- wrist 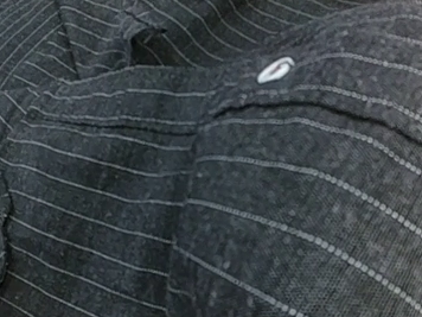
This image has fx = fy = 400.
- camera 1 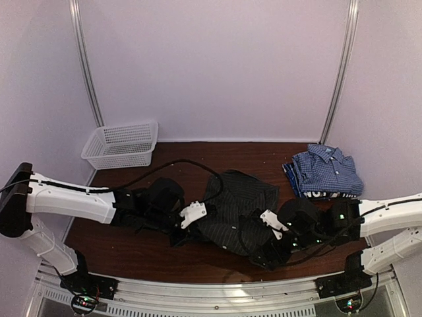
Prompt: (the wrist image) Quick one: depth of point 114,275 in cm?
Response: Approx. 17.5 centimeters

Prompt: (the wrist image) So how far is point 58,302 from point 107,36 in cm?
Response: Approx. 15.8 centimeters

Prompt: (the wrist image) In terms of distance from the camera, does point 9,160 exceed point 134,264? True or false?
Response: True

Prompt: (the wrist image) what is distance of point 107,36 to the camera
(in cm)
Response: Approx. 24.0 centimeters

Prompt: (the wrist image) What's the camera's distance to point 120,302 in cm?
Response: Approx. 16.8 centimeters

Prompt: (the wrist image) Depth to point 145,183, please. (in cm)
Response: Approx. 18.9 centimeters

